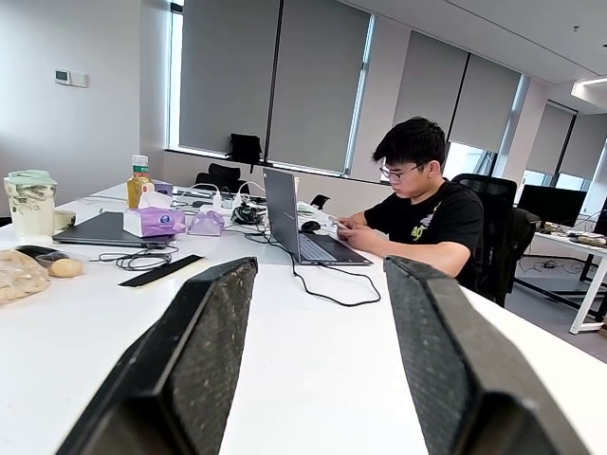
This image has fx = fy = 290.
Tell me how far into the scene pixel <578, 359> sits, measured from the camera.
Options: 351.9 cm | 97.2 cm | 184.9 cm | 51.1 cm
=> 51.1 cm
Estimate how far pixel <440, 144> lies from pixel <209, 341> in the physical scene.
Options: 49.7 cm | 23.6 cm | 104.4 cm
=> 104.4 cm
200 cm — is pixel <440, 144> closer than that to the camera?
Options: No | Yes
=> Yes
